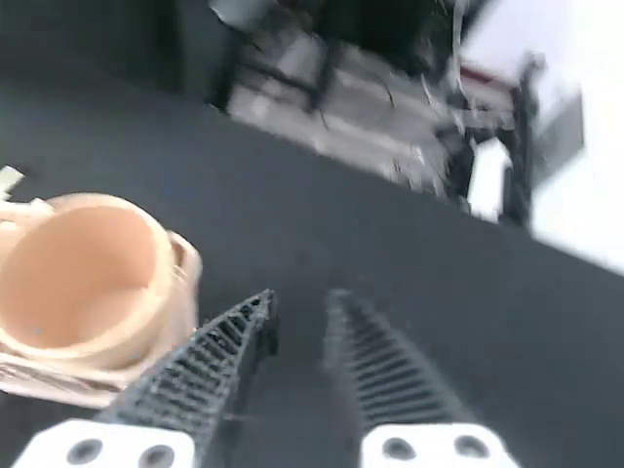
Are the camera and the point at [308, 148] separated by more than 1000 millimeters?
No
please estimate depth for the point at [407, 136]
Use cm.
About 155.5 centimeters
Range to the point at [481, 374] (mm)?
About 385 millimeters
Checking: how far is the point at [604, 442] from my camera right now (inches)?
About 14.8 inches
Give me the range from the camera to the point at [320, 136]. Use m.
About 1.487 meters
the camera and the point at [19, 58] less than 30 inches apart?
Yes
